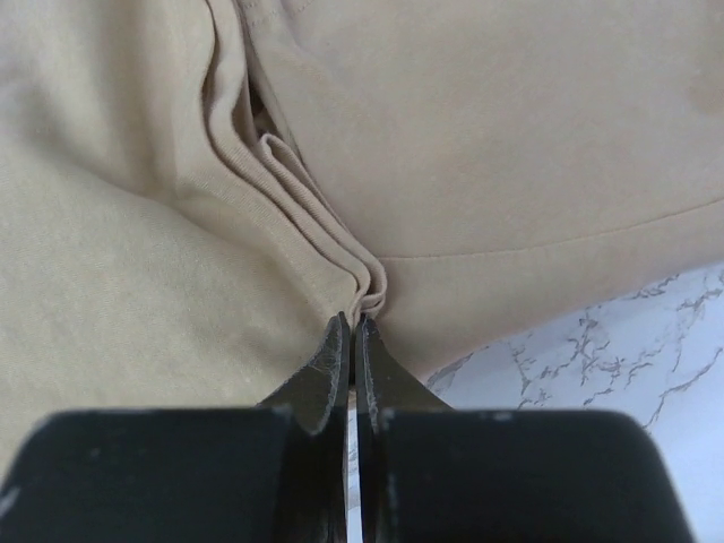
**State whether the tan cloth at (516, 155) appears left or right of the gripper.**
right

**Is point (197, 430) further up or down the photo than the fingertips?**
down

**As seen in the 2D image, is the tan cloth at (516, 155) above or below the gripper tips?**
above

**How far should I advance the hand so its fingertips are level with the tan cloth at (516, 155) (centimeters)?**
5.0 centimeters

